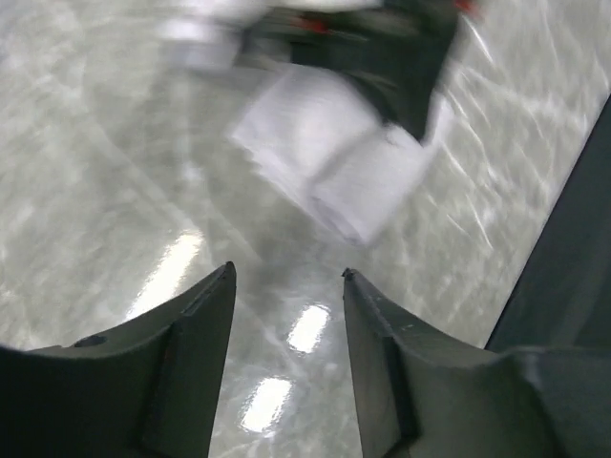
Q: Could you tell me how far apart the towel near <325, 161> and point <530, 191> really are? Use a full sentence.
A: From the towel near <325, 161> to point <530, 191> it is 0.176 m.
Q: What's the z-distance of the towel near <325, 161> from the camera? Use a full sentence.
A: The distance between the lens and the towel near <325, 161> is 0.280 m.
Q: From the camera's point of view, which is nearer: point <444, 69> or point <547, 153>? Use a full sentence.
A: Weighing point <444, 69> against point <547, 153> for camera distance, the nearer is point <444, 69>.
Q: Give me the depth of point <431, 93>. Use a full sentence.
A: In this image, the depth of point <431, 93> is roughly 0.239 m.
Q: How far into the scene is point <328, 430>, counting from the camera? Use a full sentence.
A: From the lens, point <328, 430> is about 0.271 m away.
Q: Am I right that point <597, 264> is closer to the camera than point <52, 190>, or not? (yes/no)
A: no
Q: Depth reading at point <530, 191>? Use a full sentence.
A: The camera sees point <530, 191> at a depth of 0.308 m.
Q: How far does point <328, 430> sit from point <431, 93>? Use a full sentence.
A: From point <431, 93> to point <328, 430> it is 0.245 m.
